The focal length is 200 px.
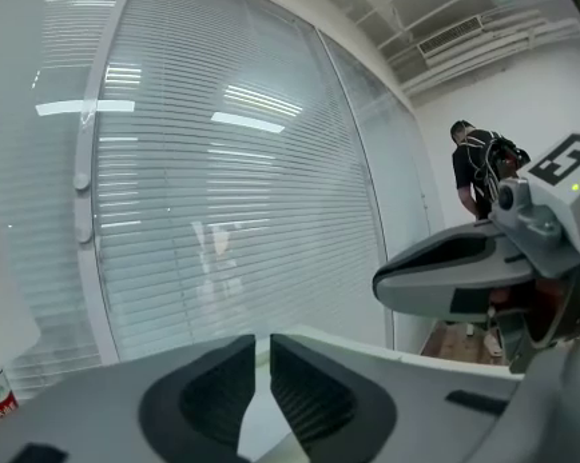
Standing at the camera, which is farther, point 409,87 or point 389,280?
point 409,87

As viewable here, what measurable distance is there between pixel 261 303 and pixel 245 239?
15.6 centimetres

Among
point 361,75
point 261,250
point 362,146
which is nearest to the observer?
point 261,250

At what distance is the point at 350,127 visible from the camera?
0.839 metres

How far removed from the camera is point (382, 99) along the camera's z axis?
1264 mm

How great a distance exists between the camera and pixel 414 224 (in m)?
1.159

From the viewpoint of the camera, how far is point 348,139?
0.803m

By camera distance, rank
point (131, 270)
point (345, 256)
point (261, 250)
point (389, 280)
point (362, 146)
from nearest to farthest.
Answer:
point (389, 280) → point (131, 270) → point (261, 250) → point (345, 256) → point (362, 146)

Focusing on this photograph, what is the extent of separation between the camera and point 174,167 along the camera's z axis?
361 mm

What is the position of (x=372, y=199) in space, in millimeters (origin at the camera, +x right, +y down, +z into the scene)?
(349, -136, 843)

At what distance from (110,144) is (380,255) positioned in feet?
3.133

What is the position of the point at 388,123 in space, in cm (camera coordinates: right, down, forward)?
(65.0, -69.9, 119.7)

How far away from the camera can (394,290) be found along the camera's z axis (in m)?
0.116

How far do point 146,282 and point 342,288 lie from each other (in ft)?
1.845

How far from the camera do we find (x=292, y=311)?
50.4 cm

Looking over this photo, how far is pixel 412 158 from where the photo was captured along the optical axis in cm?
141.2

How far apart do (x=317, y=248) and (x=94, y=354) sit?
57.5 centimetres

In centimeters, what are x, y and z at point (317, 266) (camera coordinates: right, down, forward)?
(8.1, 10.0, 58.5)

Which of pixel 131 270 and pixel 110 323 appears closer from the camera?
pixel 110 323

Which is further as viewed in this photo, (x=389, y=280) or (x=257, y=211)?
(x=257, y=211)

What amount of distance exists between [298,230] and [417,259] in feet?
1.474

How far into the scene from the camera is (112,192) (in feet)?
0.920

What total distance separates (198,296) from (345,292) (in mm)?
474
